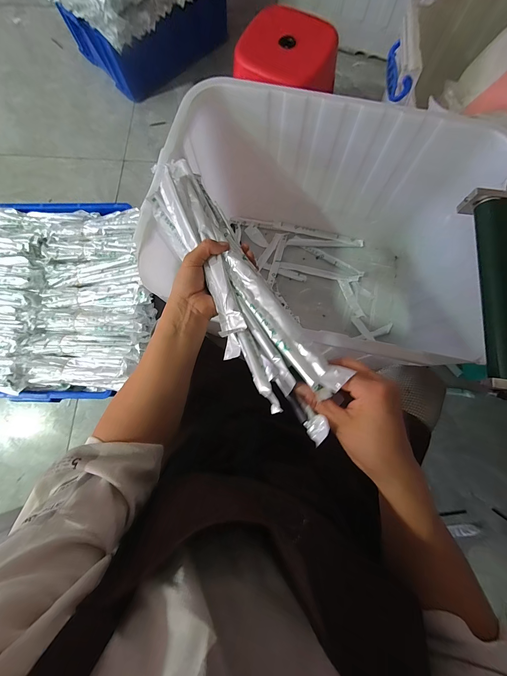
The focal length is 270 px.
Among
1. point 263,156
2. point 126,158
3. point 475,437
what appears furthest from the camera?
point 126,158

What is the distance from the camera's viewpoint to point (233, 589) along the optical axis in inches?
7.23

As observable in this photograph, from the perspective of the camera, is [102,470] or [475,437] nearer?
[102,470]

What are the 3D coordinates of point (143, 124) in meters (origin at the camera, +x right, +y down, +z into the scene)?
(-0.427, -0.829, 1.068)

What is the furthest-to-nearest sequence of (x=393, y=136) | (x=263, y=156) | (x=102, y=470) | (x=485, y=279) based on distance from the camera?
(x=263, y=156) → (x=393, y=136) → (x=485, y=279) → (x=102, y=470)

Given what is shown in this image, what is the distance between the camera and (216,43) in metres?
1.088

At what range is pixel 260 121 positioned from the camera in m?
0.645

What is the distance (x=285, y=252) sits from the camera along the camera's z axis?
94.2cm

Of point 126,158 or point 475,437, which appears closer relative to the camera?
point 475,437

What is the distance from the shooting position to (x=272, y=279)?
0.939 meters

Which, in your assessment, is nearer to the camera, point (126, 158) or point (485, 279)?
point (485, 279)

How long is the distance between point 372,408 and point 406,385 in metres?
0.274

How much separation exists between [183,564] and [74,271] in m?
0.715

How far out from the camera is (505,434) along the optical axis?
808 mm

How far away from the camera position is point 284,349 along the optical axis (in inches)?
10.96

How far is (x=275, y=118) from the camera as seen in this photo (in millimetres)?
632

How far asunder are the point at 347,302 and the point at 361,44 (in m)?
1.016

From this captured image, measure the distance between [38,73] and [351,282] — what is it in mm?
1491

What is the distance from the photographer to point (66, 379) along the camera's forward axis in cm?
62.5

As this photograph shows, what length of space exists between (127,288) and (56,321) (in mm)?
185

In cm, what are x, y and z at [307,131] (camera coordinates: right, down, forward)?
(12.7, -48.6, 64.7)

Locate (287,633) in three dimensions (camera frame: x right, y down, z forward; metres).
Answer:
(0.021, 0.179, 0.166)

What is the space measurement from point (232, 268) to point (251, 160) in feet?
1.955
